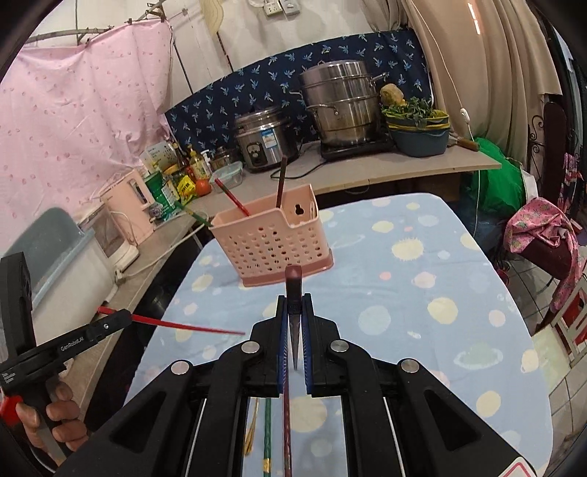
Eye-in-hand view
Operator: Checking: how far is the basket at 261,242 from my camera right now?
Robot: 37.8 centimetres
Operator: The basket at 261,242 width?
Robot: 18.0 centimetres
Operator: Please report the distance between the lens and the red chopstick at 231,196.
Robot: 39.7 centimetres
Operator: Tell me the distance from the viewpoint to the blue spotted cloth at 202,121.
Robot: 106.6 centimetres
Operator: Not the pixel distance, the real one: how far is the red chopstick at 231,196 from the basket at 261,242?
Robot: 10.7 centimetres
